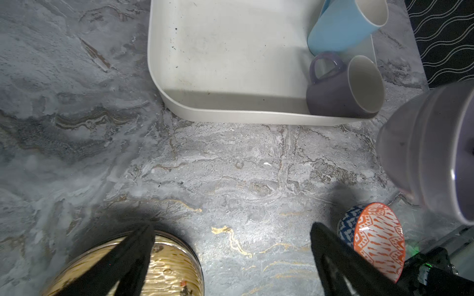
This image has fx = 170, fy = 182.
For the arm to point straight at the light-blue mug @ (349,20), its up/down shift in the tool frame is 12.7 centimetres up.
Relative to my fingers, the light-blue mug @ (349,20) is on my right.
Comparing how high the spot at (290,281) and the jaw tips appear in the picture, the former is lower.
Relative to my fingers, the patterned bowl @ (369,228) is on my right.
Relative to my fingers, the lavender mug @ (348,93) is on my right.
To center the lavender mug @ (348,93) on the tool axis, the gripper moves 17.2 centimetres to the right and 3.5 centimetres up.
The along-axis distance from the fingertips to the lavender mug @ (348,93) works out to 18.3 centimetres.
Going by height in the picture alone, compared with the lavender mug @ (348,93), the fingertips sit lower.
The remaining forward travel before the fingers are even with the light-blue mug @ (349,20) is 24.6 centimetres.
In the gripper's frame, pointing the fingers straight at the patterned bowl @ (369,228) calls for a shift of 25.1 centimetres to the right and 18.5 centimetres down.
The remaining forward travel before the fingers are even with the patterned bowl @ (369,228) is 13.8 centimetres.
